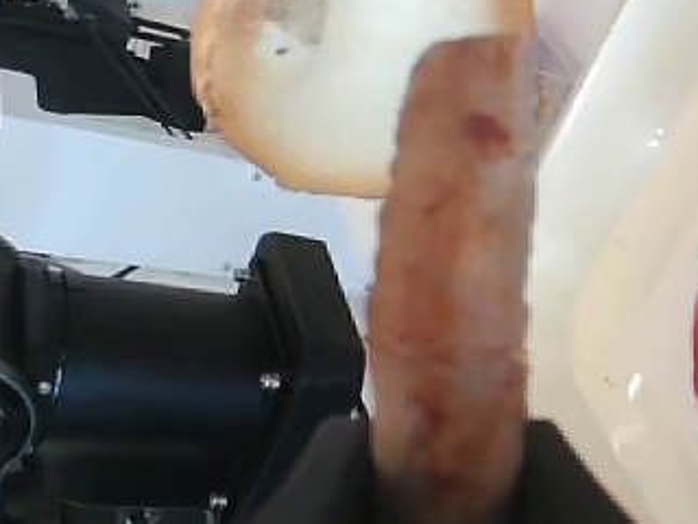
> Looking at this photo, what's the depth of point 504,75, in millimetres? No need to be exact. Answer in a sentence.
The picture puts point 504,75 at a depth of 114 millimetres.
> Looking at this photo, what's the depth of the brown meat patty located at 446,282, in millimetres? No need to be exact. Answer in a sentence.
The picture puts the brown meat patty located at 446,282 at a depth of 101 millimetres.
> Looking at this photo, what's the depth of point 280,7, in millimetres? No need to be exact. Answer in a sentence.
The picture puts point 280,7 at a depth of 288 millimetres.
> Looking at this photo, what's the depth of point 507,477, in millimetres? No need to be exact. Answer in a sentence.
The picture puts point 507,477 at a depth of 102 millimetres.
